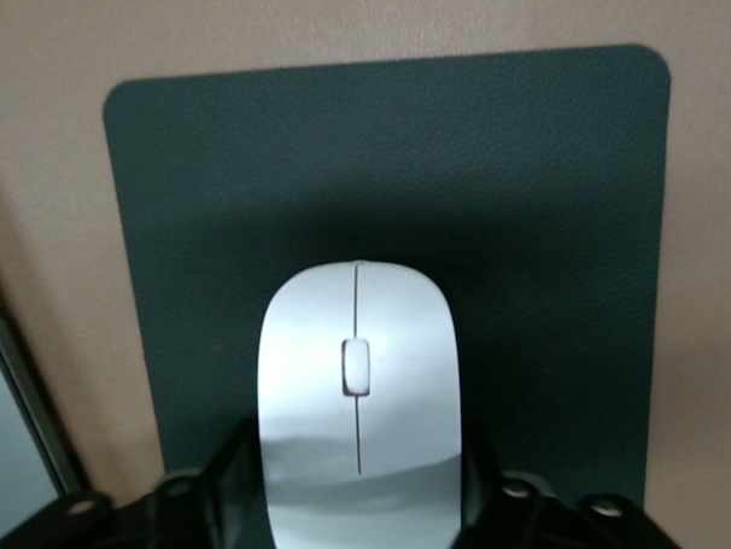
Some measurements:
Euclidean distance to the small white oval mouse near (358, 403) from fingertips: 1.8 inches
